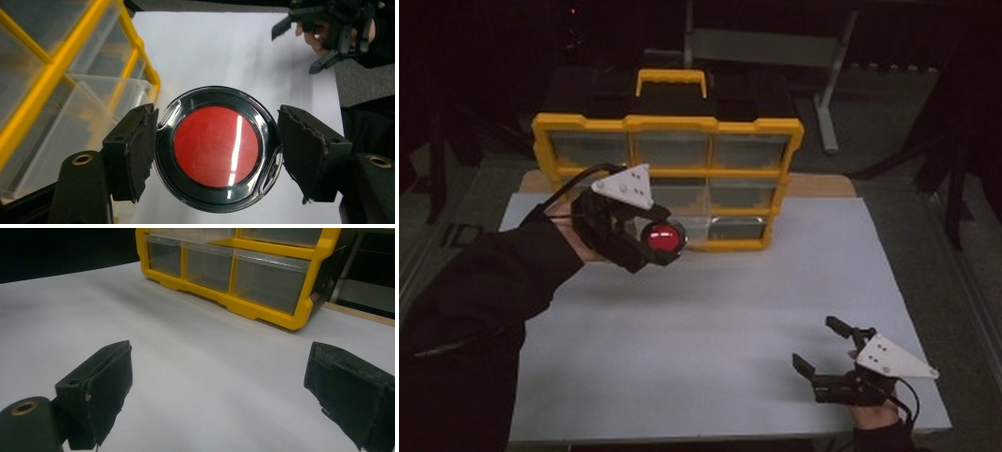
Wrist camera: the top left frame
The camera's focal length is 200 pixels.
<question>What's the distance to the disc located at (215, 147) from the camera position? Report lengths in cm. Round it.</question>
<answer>9 centimeters</answer>
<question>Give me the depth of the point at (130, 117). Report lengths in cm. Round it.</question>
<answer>8 centimeters</answer>
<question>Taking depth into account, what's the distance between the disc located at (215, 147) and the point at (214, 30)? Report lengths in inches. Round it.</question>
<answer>18 inches</answer>
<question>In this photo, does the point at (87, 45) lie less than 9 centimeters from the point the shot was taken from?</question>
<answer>No</answer>
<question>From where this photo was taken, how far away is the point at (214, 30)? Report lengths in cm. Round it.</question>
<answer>50 centimeters</answer>
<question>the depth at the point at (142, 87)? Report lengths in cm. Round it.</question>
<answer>19 centimeters</answer>
